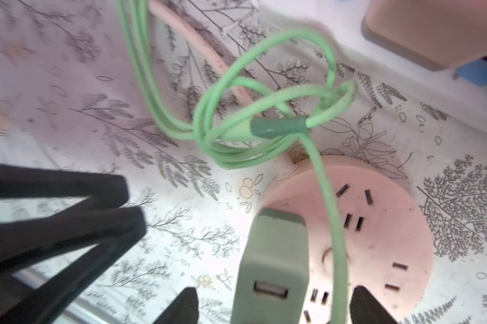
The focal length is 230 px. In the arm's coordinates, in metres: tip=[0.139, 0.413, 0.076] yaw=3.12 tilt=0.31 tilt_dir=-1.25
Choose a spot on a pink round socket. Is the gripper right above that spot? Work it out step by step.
Pink round socket: pixel (386, 229)
Where the gripper would land: (271, 301)
Gap right in the image ≈ 0.057 m
Gap up in the image ≈ 0.017 m
Image right, in the arm's axes = (cos(yaw), sin(yaw)) = (cos(3.12), sin(3.12)) = (-1.000, 0.022)
Image up, in the arm's axes = (-sin(yaw), cos(yaw)) = (-0.022, -1.000)
Move = gap right * image right + gap up * image up = 0.057 * (-1.000, 0.022) + 0.017 * (-0.022, -1.000) = (-0.057, -0.016) m
Target = tip + move = (0.139, 0.413) + (-0.057, -0.016) = (0.082, 0.397) m
Length of the move = sqrt((-0.057)^2 + (-0.016)^2) = 0.059 m
Lined up (within 0.02 m)? 0.059 >= 0.02, so no
